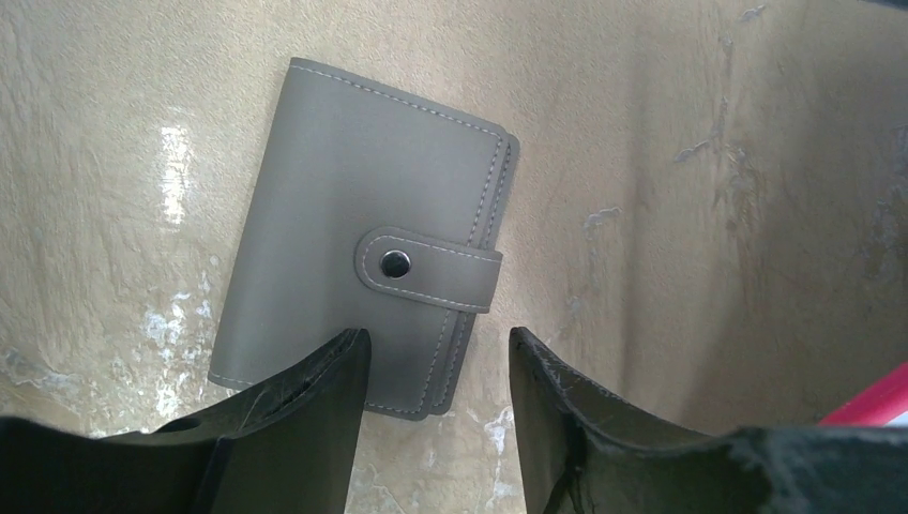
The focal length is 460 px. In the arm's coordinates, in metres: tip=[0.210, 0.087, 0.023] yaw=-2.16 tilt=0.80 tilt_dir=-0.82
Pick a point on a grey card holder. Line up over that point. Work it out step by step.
Grey card holder: pixel (367, 254)
Going straight down, the gripper lands at: (428, 328)
Offset right in the image ≈ -0.021 m
Offset up in the image ≈ 0.027 m
Image right, in the arm's axes = (cos(yaw), sin(yaw)) = (cos(-2.16), sin(-2.16)) = (-0.556, -0.831)
Image up, in the arm's axes = (-sin(yaw), cos(yaw)) = (0.831, -0.556)
Move = offset right · image right + offset up · image up = -0.021 · (-0.556, -0.831) + 0.027 · (0.831, -0.556) = (0.034, 0.002) m
New position = tip + move = (0.210, 0.087) + (0.034, 0.002) = (0.244, 0.089) m
Length of the move = √(0.034² + 0.002²) = 0.034 m
Lined up before moving (within 0.02 m)? 0.034 ≥ 0.02, so no
